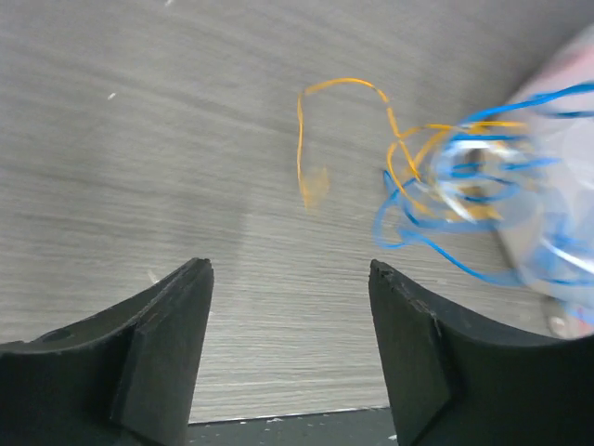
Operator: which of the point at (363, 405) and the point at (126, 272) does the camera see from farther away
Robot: The point at (363, 405)
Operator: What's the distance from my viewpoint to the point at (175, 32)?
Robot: 23.9 cm
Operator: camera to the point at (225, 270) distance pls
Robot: 26.8 cm
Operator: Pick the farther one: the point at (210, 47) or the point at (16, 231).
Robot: The point at (210, 47)
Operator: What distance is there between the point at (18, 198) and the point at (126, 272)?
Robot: 7.4 cm
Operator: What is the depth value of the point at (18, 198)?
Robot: 20.9 cm
